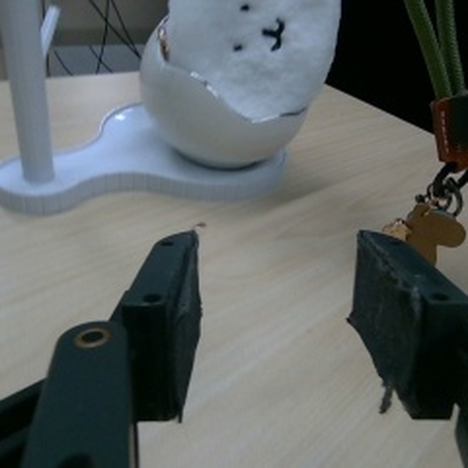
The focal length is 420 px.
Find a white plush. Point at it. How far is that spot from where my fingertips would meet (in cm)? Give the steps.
Where the fingertips would meet: pixel (284, 258), depth ≈ 11.2 cm
White plush: pixel (264, 65), depth ≈ 31.1 cm
Ahead = object depth − fingertip depth = 31.1 − 11.2 = 19.9 cm
Right of the fingertips ≈ 0.5 cm
Down from the fingertips ≈ -13.0 cm
Total distance = √(ahead² + right² + down²) = √(19.9² + 0.5² + (-13.0)²) = 23.8 cm
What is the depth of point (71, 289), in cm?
23.0
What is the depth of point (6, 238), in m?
0.251
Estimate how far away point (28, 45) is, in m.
0.232
